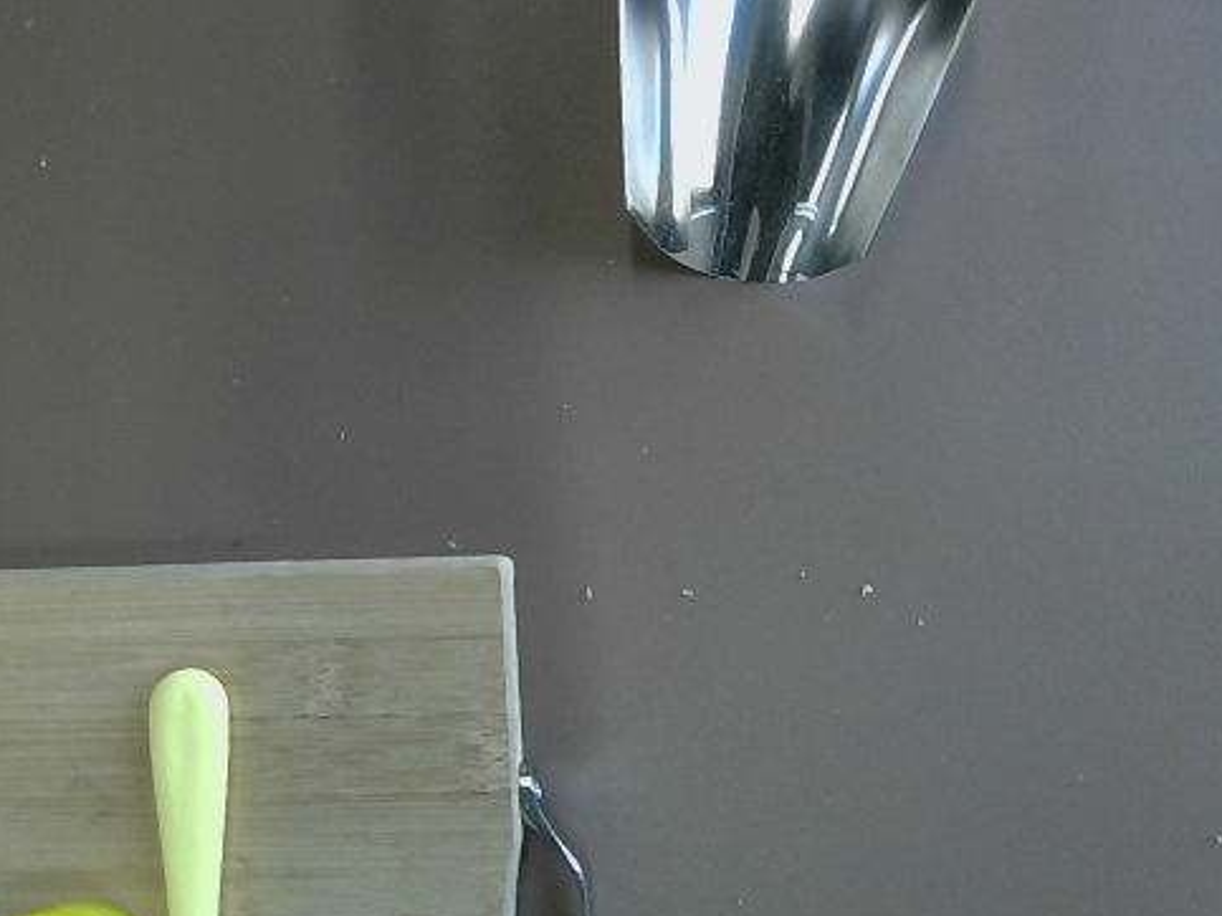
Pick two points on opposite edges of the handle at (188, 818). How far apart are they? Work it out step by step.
Real span ≈ 1.8 cm
Edge pixels: (158, 818), (223, 818)
Span in pixels = 223 − 158 = 65 px
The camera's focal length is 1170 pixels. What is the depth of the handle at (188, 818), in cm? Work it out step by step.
Distance = focal length × real span / span in pixels = 1170 × 1.8 / 65 = 32.4 cm
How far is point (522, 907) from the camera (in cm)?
34.1
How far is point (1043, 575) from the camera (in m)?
0.33
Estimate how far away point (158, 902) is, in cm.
33.6
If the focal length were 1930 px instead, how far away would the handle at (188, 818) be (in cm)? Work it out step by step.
Distance = focal length × real span / span in pixels = 1930 × 1.8 / 65 = 53.4 cm
